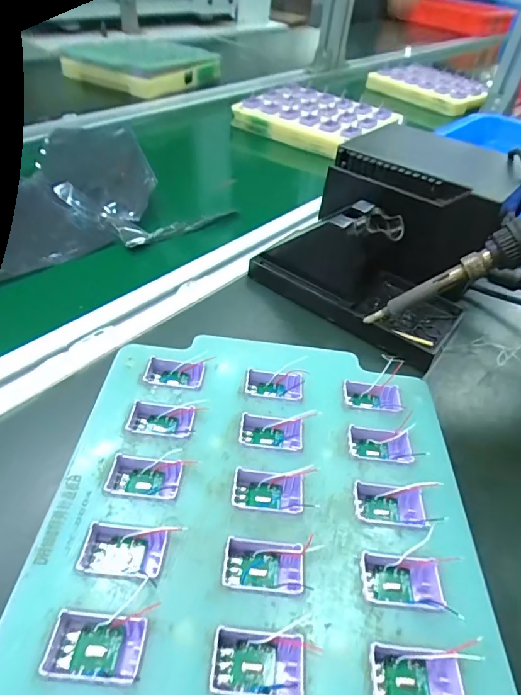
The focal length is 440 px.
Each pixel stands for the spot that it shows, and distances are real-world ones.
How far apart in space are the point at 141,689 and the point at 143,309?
24.1 centimetres

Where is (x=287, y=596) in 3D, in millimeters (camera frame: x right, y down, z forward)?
(10, 94, 168)

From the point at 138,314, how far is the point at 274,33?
1.221 m

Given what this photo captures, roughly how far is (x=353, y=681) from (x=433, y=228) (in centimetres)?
29.2

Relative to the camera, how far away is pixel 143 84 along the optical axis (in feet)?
2.132

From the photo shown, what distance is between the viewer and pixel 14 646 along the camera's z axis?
0.147 m

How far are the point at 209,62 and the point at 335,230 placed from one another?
2.049ft

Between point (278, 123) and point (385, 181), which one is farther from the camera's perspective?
point (278, 123)

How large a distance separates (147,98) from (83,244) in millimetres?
371

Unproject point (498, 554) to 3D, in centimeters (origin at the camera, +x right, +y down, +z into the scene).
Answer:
(11.9, 10.3, 22.0)

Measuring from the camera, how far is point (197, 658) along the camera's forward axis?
150 millimetres

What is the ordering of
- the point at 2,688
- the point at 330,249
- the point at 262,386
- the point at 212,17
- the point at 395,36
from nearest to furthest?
the point at 2,688
the point at 262,386
the point at 330,249
the point at 212,17
the point at 395,36

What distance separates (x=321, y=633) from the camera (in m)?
0.160

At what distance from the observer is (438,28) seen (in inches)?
55.69

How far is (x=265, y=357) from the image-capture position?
25.9 centimetres

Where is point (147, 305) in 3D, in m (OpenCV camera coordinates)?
(-0.086, -0.032, 0.335)

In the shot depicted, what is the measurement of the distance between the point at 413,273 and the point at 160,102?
20.55 inches

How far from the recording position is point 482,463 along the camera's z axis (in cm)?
26.3

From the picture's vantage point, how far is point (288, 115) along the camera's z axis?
0.625 meters

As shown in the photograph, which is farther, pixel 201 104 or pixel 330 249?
pixel 201 104

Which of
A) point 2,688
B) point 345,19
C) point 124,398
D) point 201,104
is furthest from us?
point 345,19

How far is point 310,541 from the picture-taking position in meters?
0.182

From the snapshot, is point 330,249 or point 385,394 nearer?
point 385,394
